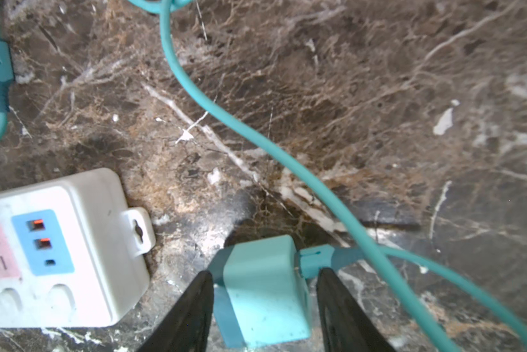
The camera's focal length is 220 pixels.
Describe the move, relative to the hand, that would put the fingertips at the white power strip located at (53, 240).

0.111 m to the left, 0.002 m up, 0.019 m forward

